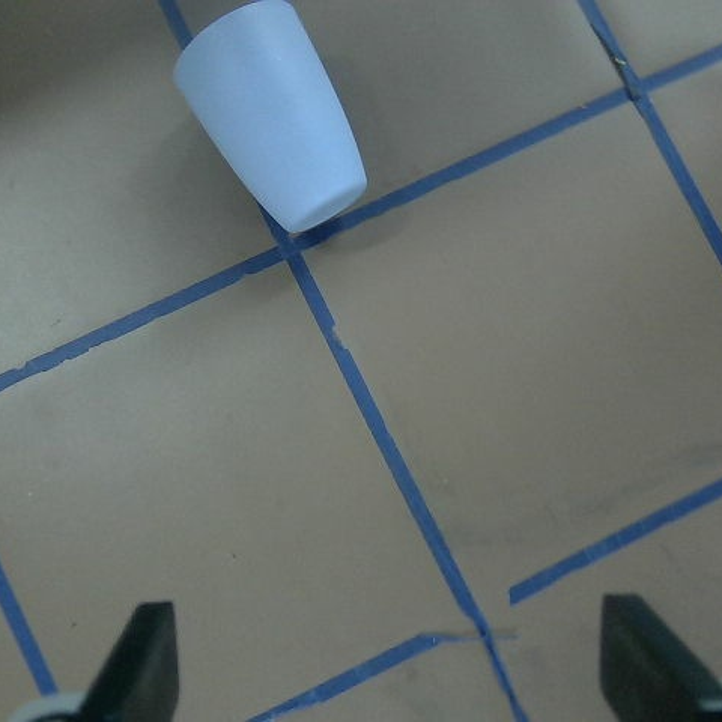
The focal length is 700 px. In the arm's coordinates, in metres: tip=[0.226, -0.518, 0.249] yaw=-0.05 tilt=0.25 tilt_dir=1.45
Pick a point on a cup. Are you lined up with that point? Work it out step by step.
Cup: at (250, 75)
Spot straight below the gripper: (348, 519)
Error right in the picture ≈ -0.049 m
Error up in the picture ≈ 0.233 m
Picture right, in the arm's axes = (cos(yaw), sin(yaw)) = (cos(-0.05), sin(-0.05)) = (0.999, -0.050)
Picture up, in the arm's axes = (-sin(yaw), cos(yaw)) = (0.050, 0.999)
Move = error right × picture right + error up × picture up = -0.049 × (0.999, -0.050) + 0.233 × (0.050, 0.999) = (-0.037, 0.235) m
Goal = tip + move = (0.226, -0.518) + (-0.037, 0.235) = (0.189, -0.283) m
Distance to move = √((-0.037)² + 0.235²) = 0.238 m
Lined up (within 0.02 m)? 0.238 ≥ 0.02, so no
